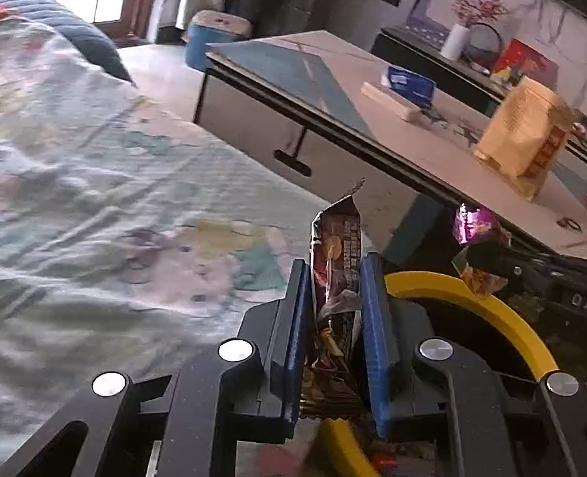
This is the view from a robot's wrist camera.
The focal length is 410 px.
- By what amount is the point at (203, 206) deeper than the point at (207, 383)?
- 9.4 in.
- How far back from the dark brown snack wrapper at pixel (335, 265) is the point at (547, 163) along the optical axis?
- 27.6 in.
- How far back from the lens is the point at (219, 393)?
- 2.7 in.
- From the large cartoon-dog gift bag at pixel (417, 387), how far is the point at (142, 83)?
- No large cartoon-dog gift bag in view, so I can't say.
